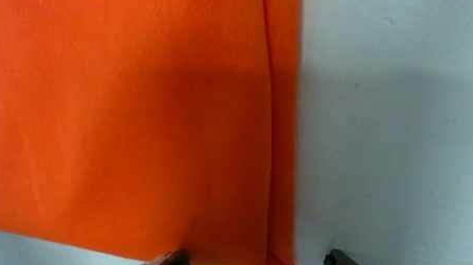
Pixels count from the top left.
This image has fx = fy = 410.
How far forward until the jaws are level with the spot at pixel 98,98, in millimetres?
39
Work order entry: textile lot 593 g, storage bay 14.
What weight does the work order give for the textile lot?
The work order gives a weight of 593 g for the textile lot.
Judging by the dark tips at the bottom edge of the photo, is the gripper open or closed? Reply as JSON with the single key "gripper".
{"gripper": "open"}
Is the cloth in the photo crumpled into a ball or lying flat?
Lying flat
Which way is the spot at pixel 98,98 from the fingertips, left or right, and how far, in millimetres? Count right as positive.
-53
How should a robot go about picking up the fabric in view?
Pinch it gently by an edge and lift slowly so that it doesn't bunch up or slip.
